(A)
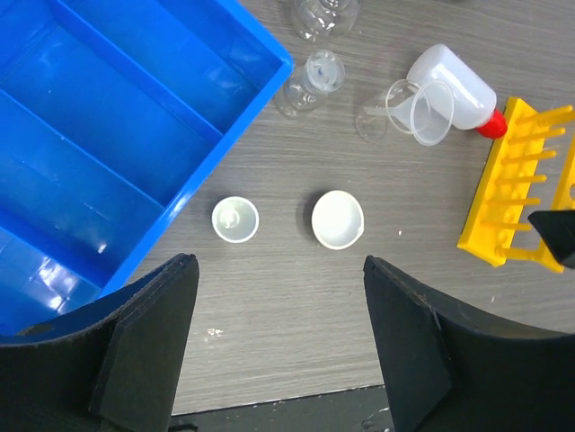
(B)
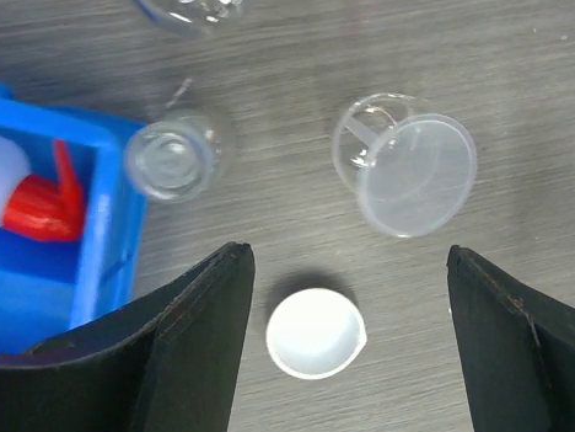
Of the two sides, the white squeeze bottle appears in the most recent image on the left.
